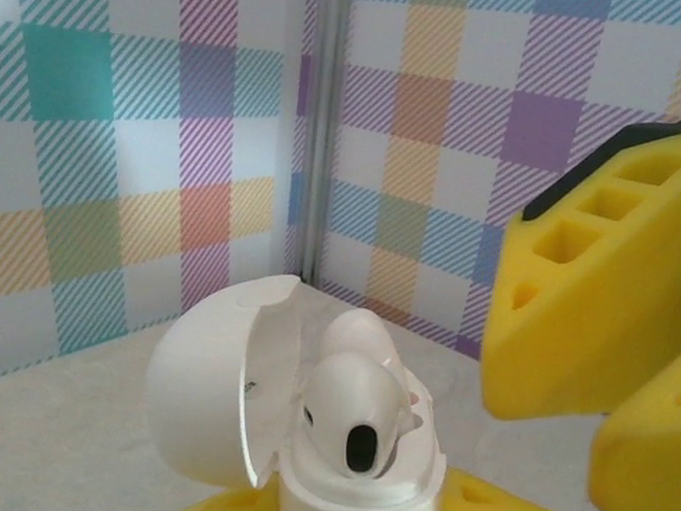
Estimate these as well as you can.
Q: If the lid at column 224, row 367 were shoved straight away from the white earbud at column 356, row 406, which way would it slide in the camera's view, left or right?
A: left
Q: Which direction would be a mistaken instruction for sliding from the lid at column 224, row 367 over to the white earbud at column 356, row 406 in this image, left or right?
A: left
